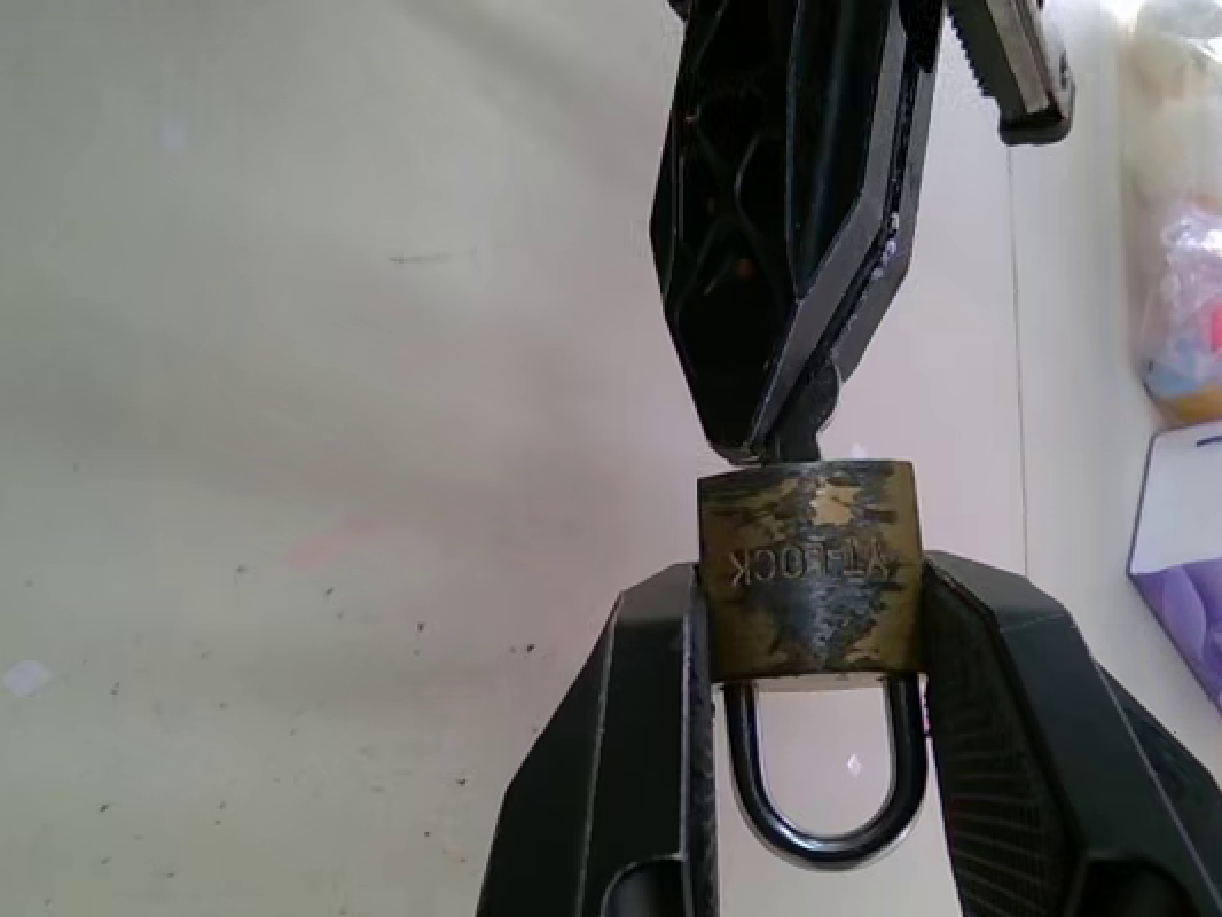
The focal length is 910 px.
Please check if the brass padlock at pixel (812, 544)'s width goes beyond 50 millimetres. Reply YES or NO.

NO

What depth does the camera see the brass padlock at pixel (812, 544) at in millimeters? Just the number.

94

